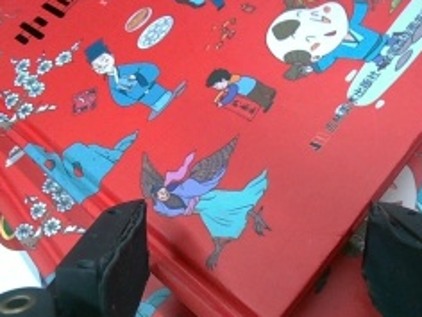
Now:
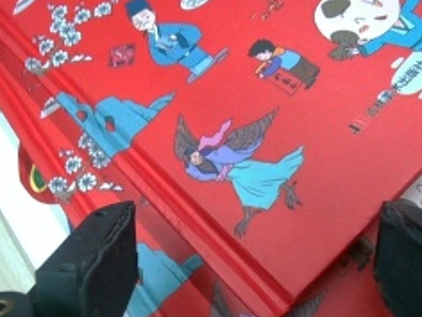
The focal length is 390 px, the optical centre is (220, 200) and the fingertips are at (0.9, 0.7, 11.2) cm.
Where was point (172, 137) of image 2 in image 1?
[138, 176]
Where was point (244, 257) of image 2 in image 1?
[217, 289]
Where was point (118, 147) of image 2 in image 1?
[88, 192]
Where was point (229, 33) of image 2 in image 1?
[186, 66]
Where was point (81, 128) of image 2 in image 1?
[49, 176]
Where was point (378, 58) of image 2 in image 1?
[331, 73]
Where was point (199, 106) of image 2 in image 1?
[162, 142]
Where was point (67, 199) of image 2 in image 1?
[33, 245]
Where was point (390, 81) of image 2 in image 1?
[346, 94]
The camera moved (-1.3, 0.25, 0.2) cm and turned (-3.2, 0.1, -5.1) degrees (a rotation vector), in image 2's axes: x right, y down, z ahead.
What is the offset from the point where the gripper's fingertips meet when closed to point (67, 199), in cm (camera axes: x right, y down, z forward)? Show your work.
Match in image 1: (33, 245)
Lens distortion: small
Corrected for the turn = (33, 245) rotated by (3.2, -0.1, 5.1) degrees = (31, 206)
Parallax in x = 31 - 67 = -36 px
Pixels from centre = 31 - 220 = -189 px
Depth = (focal length * move right - pixels from centre * move ahead) / parallax = (390 * (-1.3) - (-189) * 0.2) / (-36) = (-507 - (-37.8)) / (-36) = -469.2 / (-36) = 13.0 cm
Right of the camera = (x - centre x) * depth / focal length = (67 - 220) * 13.0 / 390 = -5.1 cm
Down from the camera = (y - centre y) * depth / focal length = (199 - 200) * 13.0 / 390 = 0.0 cm
Offset = (right, down, depth) - fingertips = (-5.1, 0.0, 13.0) - (0.9, 0.7, 11.2) = (-6.0, -0.7, 1.8) cm
Between the fingers? no
